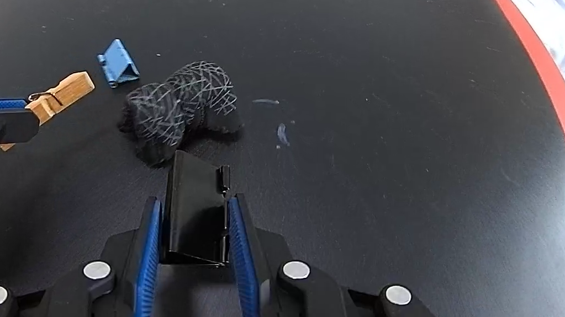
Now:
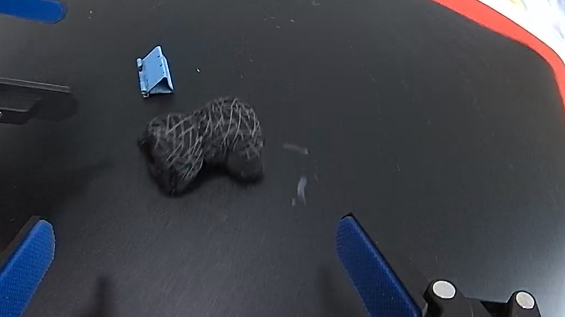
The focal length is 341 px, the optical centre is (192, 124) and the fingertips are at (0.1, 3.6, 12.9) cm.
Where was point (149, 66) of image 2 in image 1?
[111, 59]
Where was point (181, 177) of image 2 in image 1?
[167, 143]
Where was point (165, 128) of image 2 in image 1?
[144, 96]
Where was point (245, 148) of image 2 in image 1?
[221, 103]
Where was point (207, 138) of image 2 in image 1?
[184, 99]
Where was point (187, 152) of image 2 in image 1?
[168, 115]
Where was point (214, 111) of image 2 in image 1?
[185, 74]
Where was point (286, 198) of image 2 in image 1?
[269, 145]
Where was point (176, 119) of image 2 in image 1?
[152, 87]
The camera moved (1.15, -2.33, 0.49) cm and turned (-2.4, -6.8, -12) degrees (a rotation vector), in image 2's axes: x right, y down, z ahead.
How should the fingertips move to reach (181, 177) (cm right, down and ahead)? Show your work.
Match in image 1: (167, 143)
Lens distortion: small
Corrected for the turn = (167, 143) rotated by (2.4, 6.8, 12) degrees = (205, 127)
Shift in y = 127 − 177 = -50 px
Pixels from centre = 127 − 124 = 3 px
Depth = (focal length × move down − pixels from centre × move ahead) ÷ shift = (341 × (-2.33) − 3 × 0.49) ÷ (-50) = (-794.53 − 1.47) ÷ (-50) = -796 ÷ (-50) = 15.9 cm
Right of the camera = (x − centre x) × depth ÷ focal length = (181 − 192) × 15.9 ÷ 341 = -0.5 cm
Down from the camera = (y − centre y) × depth ÷ focal length = (177 − 124) × 15.9 ÷ 341 = 2.5 cm
Offset = (right, down, depth) − fingertips = (-0.5, 2.5, 15.9) − (0.1, 3.6, 12.9) = (-0.6, -1.1, 3.0) cm
Would the fingertips close on that exact spot? no
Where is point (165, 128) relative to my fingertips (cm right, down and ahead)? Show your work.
Match in image 1: (144, 96)
Lens distortion: small
Corrected for the turn = (144, 96) rotated by (2.4, 6.8, 12) degrees = (193, 77)
Shift in y = 77 − 128 = -51 px
Pixels from centre = 77 − 124 = -47 px
Depth = (focal length × move down − pixels from centre × move ahead) ÷ shift = (341 × (-2.33) − (-47) × 0.49) ÷ (-51) = (-794.53 − (-23.03)) ÷ (-51) = -771.5 ÷ (-51) = 15.1 cm
Right of the camera = (x − centre x) × depth ÷ focal length = (165 − 192) × 15.1 ÷ 341 = -1.2 cm
Down from the camera = (y − centre y) × depth ÷ focal length = (128 − 124) × 15.1 ÷ 341 = 0.2 cm
Offset = (right, down, depth) − fingertips = (-1.2, 0.2, 15.1) − (0.1, 3.6, 12.9) = (-1.3, -3.4, 2.2) cm
Would the fingertips close on that exact spot? no
